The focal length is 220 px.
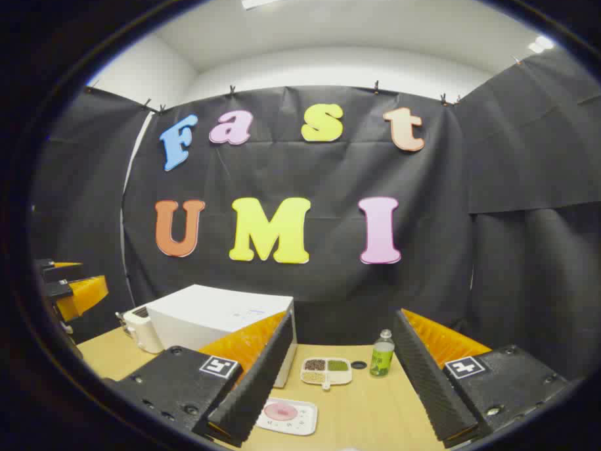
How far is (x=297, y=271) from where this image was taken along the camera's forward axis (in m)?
0.871

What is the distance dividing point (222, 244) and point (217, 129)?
65.5cm

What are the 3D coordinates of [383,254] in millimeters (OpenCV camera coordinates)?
(338, 136, 801)

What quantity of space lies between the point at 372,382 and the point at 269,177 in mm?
984

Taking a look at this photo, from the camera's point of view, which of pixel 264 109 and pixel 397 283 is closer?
pixel 397 283

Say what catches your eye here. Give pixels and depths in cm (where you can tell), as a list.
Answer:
- microwave oven (214, 319): 47.3 cm
- green bottle (382, 354): 43.7 cm
- pink disc (286, 415)
- small dark cap (359, 365): 52.9 cm
- white divided food tray (328, 369): 51.6 cm
- white toaster-like appliance (138, 329)

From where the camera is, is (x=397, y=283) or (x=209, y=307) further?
(x=397, y=283)

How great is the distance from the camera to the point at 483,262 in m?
0.587

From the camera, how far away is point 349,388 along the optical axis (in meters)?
0.412

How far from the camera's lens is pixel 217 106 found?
0.914 meters

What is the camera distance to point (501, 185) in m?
0.497

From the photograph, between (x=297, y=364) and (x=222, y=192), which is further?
(x=222, y=192)

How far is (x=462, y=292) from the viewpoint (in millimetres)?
678

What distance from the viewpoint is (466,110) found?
2.100 feet

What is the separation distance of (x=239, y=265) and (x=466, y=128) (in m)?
1.336

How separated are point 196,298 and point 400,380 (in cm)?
71.6

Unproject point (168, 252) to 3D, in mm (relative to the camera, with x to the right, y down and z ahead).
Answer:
(-632, 130, 833)

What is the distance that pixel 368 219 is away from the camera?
2.726 feet
